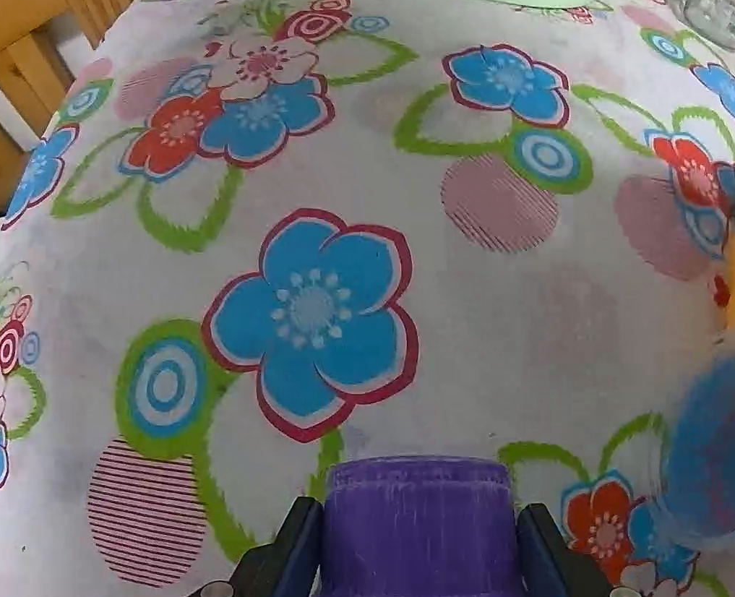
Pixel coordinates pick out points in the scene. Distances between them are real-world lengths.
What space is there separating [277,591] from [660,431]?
0.16 metres

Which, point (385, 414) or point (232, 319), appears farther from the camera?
point (232, 319)

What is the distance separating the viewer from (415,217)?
19.0 cm

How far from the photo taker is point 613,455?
0.14 meters

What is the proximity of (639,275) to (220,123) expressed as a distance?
227 mm

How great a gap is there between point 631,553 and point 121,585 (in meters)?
0.20

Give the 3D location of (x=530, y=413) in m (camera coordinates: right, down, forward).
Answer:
(0.060, 0.041, 0.152)

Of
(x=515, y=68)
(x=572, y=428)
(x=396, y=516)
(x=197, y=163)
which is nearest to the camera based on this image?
(x=396, y=516)

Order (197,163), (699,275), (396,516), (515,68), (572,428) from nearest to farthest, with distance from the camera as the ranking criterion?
(396,516) < (572,428) < (699,275) < (197,163) < (515,68)

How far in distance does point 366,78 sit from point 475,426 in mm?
199

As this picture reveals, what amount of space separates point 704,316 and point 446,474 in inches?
6.25

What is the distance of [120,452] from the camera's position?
15.4 cm

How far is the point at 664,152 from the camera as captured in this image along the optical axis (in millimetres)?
210

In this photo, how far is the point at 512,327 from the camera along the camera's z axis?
0.17m

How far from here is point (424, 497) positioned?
0.09 metres

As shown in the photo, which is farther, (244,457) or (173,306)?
(173,306)

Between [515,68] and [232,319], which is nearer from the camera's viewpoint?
[232,319]

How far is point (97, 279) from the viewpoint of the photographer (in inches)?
7.49

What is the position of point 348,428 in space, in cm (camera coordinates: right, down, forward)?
(-0.7, 4.6, 15.4)

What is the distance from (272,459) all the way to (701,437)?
165mm

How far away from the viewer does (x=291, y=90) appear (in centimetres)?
23.5

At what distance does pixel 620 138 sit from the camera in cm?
21.3

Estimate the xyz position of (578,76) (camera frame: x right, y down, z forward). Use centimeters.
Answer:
(12.7, -15.1, 23.8)
